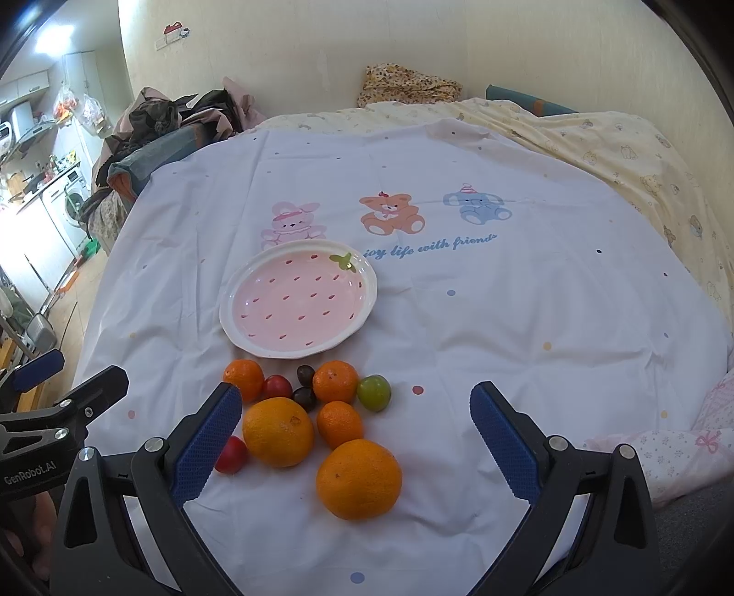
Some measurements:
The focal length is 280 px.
front-most of the big orange at pixel (359,479), the pink strawberry-patterned plate at pixel (298,300): The big orange.
Distance (the big orange at pixel (359,479), the green fruit at pixel (374,392)): 8.7 cm.
estimated depth of the white sheet at pixel (505,321): 28.7 cm.
the green fruit at pixel (374,392) z distance from camera: 23.8 cm.
depth to the point at (459,493): 17.3 cm.
farther item, the point at (302,95) vs the point at (130,430): The point at (302,95).
